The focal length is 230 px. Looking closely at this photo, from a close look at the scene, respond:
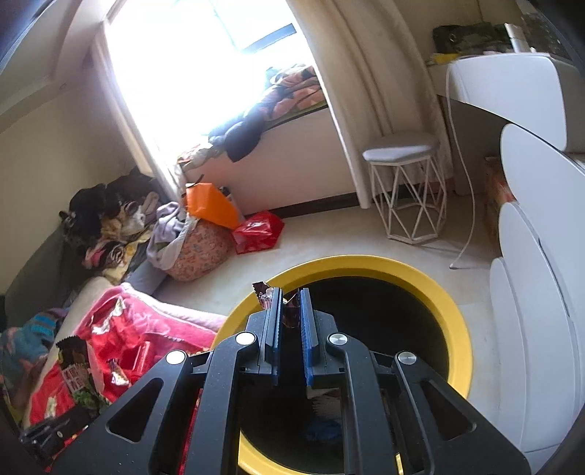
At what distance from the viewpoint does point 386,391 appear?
64 millimetres

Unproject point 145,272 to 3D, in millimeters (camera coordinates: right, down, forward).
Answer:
(-1117, 248, 1447)

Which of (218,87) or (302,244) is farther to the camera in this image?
(218,87)

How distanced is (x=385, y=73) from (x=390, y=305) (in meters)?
1.03

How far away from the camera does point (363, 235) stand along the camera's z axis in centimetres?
114.9

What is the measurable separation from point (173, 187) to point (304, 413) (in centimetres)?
185.1

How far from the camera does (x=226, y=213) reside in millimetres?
1527

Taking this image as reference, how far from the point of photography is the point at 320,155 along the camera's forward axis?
1.26 m

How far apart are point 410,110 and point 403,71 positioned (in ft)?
0.65

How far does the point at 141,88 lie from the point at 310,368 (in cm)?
229.4

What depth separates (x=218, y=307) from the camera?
117.4 cm

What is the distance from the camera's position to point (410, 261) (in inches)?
33.84

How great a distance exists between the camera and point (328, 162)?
1271 mm

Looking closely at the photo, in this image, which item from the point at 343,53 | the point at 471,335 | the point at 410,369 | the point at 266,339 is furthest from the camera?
the point at 343,53

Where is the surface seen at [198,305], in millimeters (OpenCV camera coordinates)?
(-571, 401, 1259)

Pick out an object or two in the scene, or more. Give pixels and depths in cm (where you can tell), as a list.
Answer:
- laundry basket (197, 252): 141.8 cm
- snack bag (75, 369)
- red bag (258, 232): 145.1 cm
- white wire stool (406, 190)
- brown candy-bar wrapper (264, 292)
- bin (451, 306): 16.9 cm

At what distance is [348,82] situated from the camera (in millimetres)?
804

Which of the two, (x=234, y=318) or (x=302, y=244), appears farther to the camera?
(x=302, y=244)
